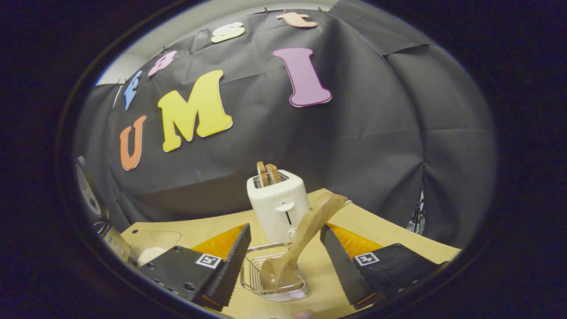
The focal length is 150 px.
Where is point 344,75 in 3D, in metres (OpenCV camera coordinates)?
(0.256, -0.441, 0.419)

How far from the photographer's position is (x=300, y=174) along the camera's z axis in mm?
534

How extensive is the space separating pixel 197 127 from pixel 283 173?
1.247 ft

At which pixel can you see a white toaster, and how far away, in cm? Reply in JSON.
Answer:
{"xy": [278, 206], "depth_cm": 26.3}

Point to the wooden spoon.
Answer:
(305, 230)

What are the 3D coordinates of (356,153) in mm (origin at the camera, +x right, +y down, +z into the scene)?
(288, -85, 498)

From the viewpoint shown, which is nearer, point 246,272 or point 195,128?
point 246,272

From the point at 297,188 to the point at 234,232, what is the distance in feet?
0.573

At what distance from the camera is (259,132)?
46.2cm

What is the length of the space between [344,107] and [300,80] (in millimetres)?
195

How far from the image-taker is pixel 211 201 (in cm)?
53.1

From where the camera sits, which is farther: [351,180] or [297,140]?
[351,180]

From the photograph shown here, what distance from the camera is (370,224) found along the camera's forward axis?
0.878 feet

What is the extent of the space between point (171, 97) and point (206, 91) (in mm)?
207

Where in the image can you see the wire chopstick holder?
[254,277]

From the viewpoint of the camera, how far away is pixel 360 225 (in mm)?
281

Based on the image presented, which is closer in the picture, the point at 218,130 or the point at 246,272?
the point at 246,272

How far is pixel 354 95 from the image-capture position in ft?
1.435

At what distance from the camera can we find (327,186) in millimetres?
570

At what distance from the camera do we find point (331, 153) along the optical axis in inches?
20.25
